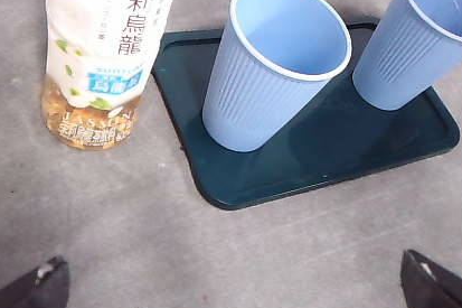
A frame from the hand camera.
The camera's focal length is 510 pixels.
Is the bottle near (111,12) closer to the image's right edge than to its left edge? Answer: no
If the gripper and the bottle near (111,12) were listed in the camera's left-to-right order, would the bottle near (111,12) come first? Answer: yes
